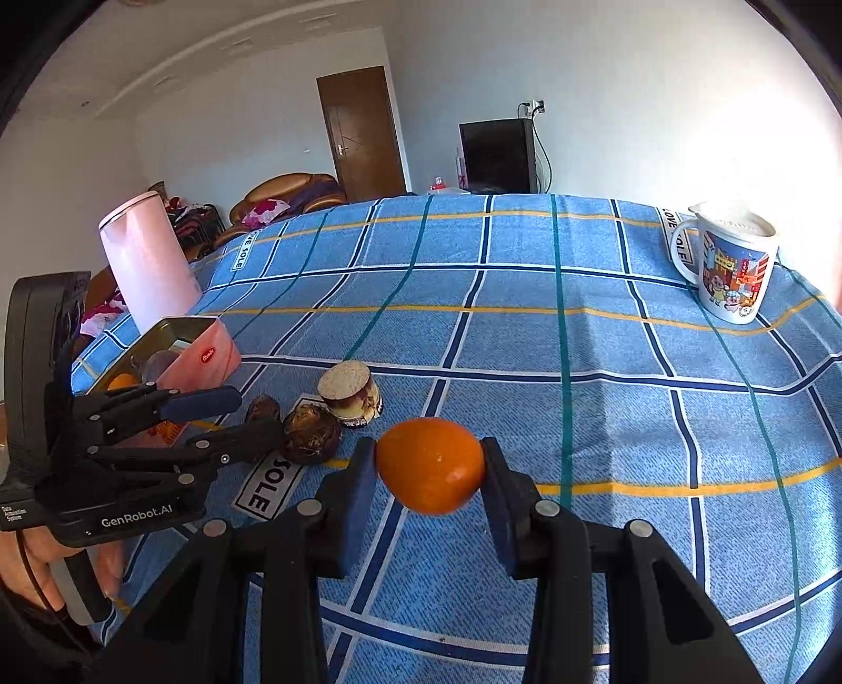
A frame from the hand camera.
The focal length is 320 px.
If someone looked at this image through the back of the sheet, on which side of the small orange at pixel x=431, y=461 would they see the tall pink kettle at pixel x=156, y=281, right or left?
Answer: Right.
Moving the center of a region of interest from the small orange at pixel x=431, y=461 over to the tall pink kettle at pixel x=156, y=281, is the horizontal move to the right or left?
Answer: Left.
